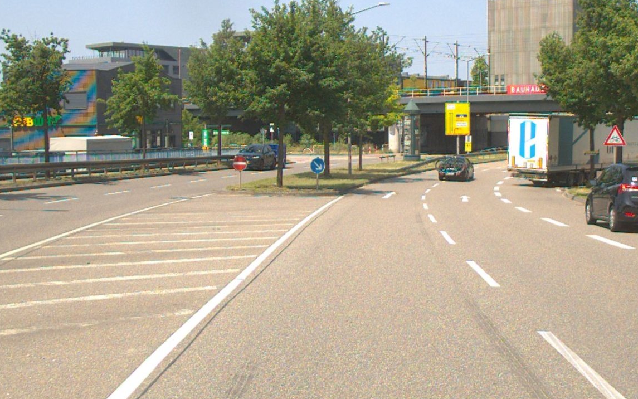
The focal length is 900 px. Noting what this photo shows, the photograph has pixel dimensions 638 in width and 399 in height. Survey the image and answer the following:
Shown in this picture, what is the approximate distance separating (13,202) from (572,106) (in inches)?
1112

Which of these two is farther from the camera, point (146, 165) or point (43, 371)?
point (146, 165)

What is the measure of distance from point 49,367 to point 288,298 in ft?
12.4

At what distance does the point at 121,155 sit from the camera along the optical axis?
54622mm

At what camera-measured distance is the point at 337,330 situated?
8078mm

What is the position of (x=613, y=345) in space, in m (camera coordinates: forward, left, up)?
(7.68, -2.53, -1.19)

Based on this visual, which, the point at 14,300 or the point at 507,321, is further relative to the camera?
the point at 14,300

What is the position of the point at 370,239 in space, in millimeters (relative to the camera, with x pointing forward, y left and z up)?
(17662, -1006, -750)

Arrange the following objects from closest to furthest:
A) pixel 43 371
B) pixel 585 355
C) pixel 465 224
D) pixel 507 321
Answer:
pixel 43 371
pixel 585 355
pixel 507 321
pixel 465 224

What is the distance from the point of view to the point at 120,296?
9.97m

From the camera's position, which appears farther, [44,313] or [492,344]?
[44,313]

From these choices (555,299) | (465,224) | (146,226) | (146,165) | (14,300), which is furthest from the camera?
(146,165)

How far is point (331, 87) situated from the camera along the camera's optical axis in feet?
115

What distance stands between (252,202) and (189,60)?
34511 millimetres

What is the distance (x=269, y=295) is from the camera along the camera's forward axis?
10.3m

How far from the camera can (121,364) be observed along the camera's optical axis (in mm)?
6759

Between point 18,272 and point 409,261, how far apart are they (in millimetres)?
5737

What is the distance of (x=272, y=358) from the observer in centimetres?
697

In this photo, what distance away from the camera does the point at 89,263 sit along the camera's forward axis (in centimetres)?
1291

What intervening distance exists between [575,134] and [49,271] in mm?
43954

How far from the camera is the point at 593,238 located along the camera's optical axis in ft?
61.5

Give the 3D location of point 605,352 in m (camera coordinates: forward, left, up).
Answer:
(7.40, -2.37, -1.21)

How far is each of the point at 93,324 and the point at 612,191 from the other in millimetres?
14863
